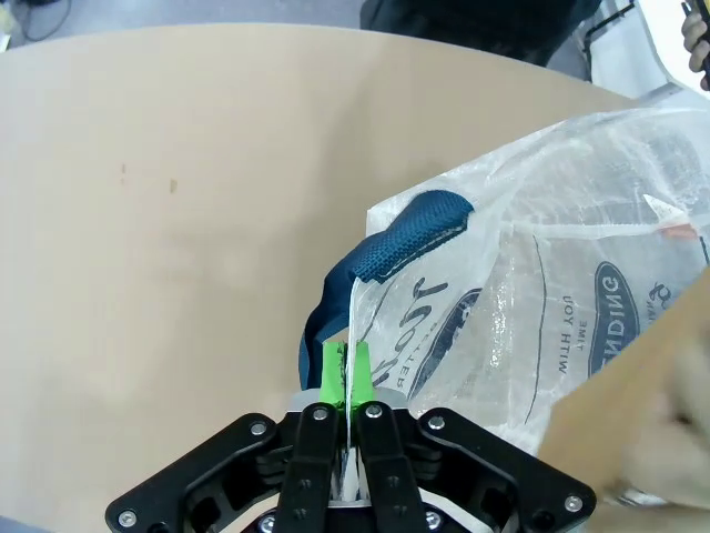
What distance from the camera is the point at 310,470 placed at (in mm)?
80

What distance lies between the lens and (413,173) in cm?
40.6

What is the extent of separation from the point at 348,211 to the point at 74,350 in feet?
1.04

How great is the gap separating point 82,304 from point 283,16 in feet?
4.41

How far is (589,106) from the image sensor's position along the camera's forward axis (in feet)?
1.51

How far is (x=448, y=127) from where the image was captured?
0.41 meters

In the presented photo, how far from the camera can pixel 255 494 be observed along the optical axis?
9.7cm

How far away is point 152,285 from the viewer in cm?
35.4

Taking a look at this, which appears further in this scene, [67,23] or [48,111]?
[67,23]

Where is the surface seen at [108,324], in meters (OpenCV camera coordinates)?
(-0.243, 0.052, 0.343)

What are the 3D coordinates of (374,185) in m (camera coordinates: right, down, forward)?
(0.020, -0.086, 0.397)

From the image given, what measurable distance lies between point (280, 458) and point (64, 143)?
415mm

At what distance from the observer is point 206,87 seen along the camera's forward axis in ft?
1.19

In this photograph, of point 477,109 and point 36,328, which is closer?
point 36,328

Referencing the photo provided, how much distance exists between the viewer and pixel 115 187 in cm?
34.5

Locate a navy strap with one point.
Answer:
(389, 238)

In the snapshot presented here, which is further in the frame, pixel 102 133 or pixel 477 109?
pixel 477 109

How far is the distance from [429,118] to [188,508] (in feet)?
1.38
